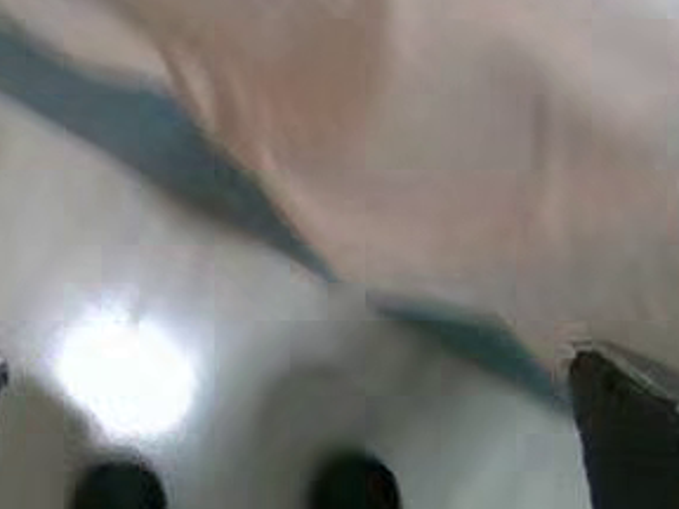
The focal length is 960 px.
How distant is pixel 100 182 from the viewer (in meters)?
0.663

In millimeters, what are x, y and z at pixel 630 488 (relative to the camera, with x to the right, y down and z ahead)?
(29, 24, 99)

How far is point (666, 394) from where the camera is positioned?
9.6 centimetres

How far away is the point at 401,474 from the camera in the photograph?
70.5 centimetres

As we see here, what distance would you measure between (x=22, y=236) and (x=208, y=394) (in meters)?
0.171

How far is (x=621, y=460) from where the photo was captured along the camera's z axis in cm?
10.3

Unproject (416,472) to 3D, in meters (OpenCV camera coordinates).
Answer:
(0.055, 0.159, 0.708)

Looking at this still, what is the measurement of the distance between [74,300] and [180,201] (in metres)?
0.103

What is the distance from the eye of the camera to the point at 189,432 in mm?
664

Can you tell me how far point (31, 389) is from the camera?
2.070ft

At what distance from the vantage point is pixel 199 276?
2.221 feet

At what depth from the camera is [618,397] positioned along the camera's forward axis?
10.5cm

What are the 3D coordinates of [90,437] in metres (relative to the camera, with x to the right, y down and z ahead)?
(-0.170, 0.125, 0.640)

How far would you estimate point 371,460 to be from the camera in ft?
2.306
